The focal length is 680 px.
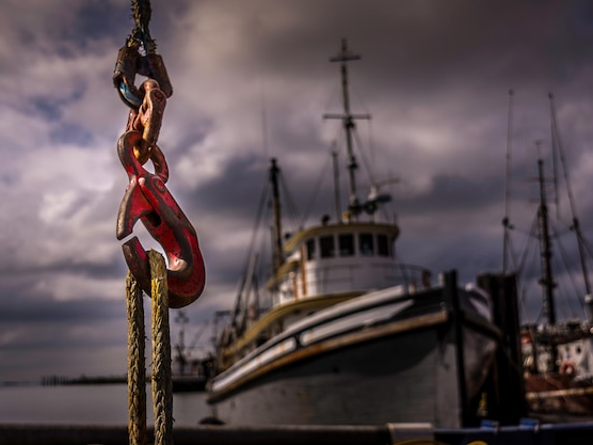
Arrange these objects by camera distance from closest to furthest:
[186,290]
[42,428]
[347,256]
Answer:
1. [186,290]
2. [42,428]
3. [347,256]

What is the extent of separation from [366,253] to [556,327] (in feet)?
62.4

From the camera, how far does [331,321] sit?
13.3 metres

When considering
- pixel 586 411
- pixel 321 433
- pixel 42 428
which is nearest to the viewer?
pixel 42 428

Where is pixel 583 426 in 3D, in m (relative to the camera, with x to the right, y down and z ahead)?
(2.49, 1.76, 5.85)

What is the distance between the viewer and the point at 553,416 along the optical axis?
57.3ft

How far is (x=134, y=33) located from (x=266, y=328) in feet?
51.8

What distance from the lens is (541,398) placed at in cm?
2243

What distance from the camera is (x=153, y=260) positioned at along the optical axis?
2221mm

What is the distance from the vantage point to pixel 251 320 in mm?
22895

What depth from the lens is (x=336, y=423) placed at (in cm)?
1285

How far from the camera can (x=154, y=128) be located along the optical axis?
94.0 inches

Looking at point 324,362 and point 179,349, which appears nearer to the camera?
point 324,362

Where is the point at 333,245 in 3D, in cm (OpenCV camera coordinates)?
(92, 59, 1702)

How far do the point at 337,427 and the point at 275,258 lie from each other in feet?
58.7

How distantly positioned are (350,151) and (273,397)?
26.2 feet

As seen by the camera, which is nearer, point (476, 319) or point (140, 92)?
point (140, 92)

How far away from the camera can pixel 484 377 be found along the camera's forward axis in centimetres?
1414

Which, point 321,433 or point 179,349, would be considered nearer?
point 321,433

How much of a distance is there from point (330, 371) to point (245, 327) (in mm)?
13197

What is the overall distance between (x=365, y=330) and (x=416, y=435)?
725 cm

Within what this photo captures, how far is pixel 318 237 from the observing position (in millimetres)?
17102

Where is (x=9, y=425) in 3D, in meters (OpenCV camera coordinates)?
(-1.88, 1.33, 4.50)
